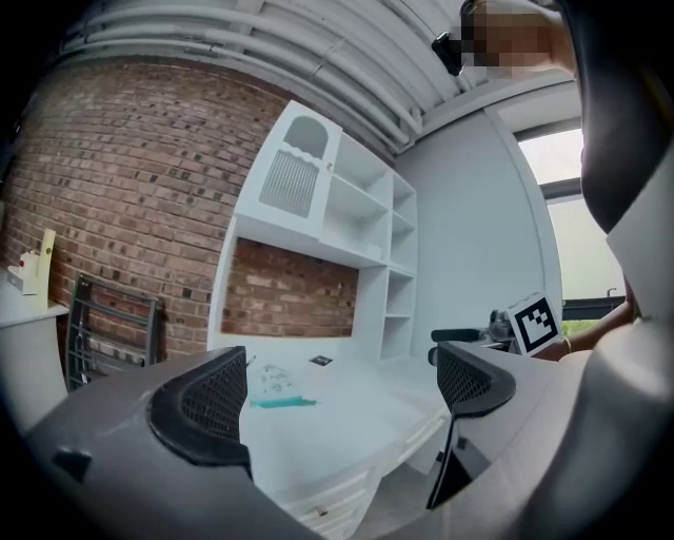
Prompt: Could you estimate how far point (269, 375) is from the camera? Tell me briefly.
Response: 39.6 cm or so.

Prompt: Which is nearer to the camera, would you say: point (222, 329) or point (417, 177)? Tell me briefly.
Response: That's point (222, 329).

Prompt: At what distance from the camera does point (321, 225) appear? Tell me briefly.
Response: Its depth is about 57.8 cm.

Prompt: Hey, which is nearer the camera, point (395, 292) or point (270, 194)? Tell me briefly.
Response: Point (270, 194) is closer to the camera.

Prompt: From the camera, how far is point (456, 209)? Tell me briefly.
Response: Point (456, 209) sits about 95.6 cm away.

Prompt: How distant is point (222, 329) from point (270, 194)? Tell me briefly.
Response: roughly 62.1 cm

